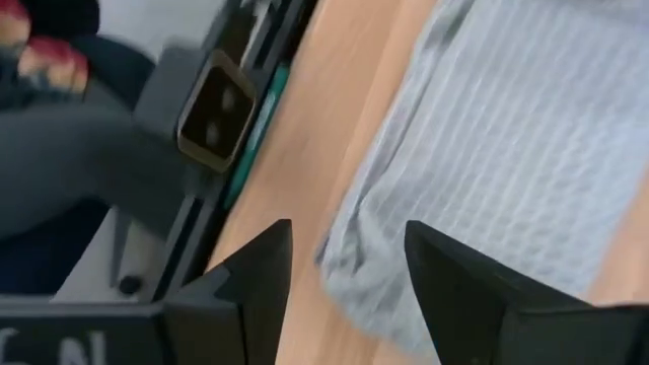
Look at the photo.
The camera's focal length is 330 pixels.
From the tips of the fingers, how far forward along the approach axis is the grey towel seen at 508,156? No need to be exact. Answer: About 6 centimetres.
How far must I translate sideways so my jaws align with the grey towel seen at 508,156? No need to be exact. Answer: Right: 8 centimetres.
